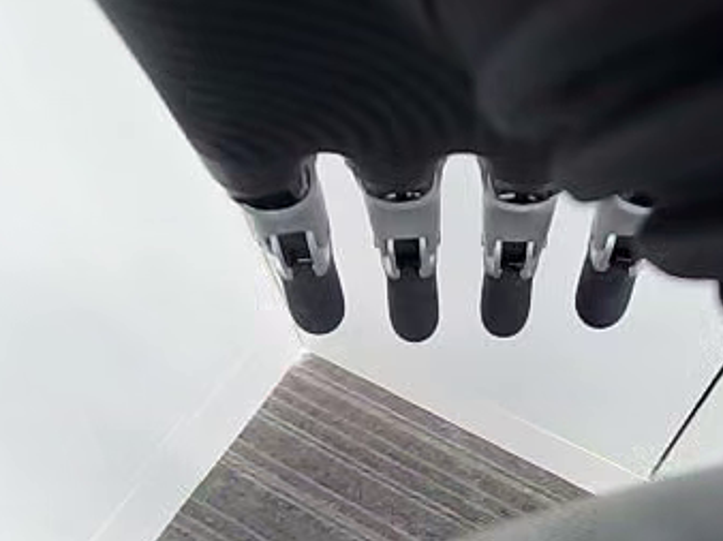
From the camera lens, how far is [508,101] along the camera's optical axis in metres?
0.07

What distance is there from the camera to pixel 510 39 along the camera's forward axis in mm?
59

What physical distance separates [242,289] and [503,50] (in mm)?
642

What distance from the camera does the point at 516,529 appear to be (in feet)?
0.33

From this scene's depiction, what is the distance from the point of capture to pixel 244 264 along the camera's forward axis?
2.186 ft

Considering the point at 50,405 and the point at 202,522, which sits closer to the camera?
the point at 50,405

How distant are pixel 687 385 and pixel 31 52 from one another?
55.8 cm

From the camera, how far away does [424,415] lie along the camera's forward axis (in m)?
0.75

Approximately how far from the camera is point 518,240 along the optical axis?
0.14 metres

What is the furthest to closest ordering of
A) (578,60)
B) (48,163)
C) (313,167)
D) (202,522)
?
(202,522) > (48,163) > (313,167) > (578,60)

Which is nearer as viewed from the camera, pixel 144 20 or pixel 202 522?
pixel 144 20

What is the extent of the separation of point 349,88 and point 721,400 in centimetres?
61.0

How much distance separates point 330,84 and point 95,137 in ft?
1.37

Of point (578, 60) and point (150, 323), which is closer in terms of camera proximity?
point (578, 60)

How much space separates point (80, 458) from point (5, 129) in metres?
0.30

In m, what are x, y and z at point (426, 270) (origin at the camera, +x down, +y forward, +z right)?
(0.000, 0.168, 0.017)

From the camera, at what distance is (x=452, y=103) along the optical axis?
0.245 ft

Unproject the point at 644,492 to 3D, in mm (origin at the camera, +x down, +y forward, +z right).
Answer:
(33, 90, 42)

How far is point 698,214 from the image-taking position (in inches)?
2.53

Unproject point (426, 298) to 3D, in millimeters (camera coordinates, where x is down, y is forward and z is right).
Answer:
(8, 176, 18)

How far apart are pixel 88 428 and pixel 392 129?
574 millimetres

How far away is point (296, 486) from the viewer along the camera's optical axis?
726 mm

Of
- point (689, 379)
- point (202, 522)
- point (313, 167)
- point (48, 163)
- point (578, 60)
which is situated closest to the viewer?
point (578, 60)
